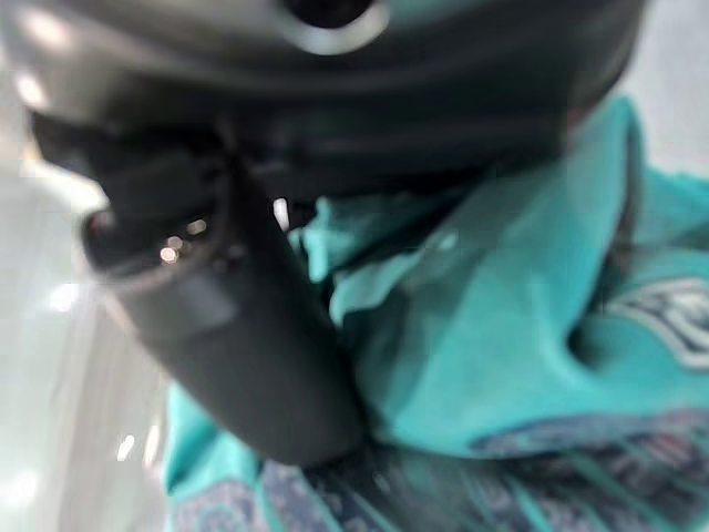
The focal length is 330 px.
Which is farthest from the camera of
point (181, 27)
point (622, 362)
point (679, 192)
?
point (679, 192)

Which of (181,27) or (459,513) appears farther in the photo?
(459,513)

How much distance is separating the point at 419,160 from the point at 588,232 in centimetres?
3.8

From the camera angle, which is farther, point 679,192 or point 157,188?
point 679,192

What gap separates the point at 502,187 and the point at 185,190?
64mm

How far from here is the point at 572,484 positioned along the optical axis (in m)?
0.074

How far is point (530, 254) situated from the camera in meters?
0.070

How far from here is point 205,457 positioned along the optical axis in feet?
0.342

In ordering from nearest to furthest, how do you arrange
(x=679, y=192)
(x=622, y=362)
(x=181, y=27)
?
(x=181, y=27), (x=622, y=362), (x=679, y=192)

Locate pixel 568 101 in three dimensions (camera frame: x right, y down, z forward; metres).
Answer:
(0.039, -0.032, 0.060)

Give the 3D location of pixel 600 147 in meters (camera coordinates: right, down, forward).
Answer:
(0.055, -0.029, 0.074)

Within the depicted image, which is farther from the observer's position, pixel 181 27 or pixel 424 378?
pixel 424 378

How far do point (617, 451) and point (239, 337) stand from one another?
0.269 ft

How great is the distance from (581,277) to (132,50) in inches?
3.31

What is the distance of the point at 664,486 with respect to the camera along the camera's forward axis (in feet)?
0.227

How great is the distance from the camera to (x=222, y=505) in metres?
0.094

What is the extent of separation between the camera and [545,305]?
0.067 meters

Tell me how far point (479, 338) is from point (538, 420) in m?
0.019

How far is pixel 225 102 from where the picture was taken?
52 mm

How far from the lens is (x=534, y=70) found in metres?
0.053

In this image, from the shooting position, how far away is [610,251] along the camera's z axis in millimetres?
73

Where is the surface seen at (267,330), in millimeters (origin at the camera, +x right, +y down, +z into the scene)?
(-17, 10, 65)

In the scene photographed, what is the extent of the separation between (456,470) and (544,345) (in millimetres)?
39
